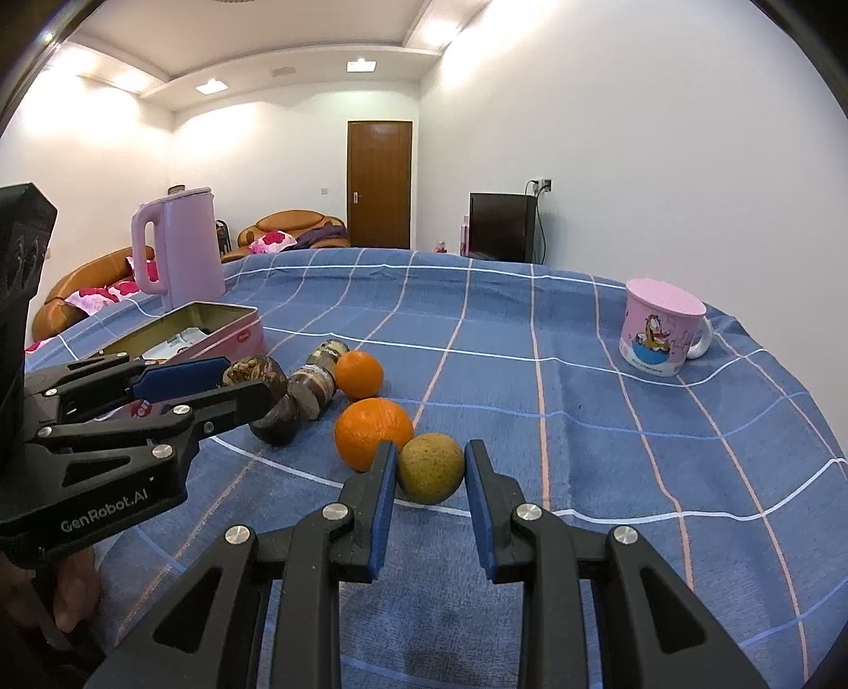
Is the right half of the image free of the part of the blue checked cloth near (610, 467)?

No

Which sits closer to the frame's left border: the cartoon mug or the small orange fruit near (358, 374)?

The small orange fruit

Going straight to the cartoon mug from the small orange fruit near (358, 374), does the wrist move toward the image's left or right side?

Right

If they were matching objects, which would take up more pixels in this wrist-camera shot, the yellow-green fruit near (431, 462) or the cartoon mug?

The yellow-green fruit

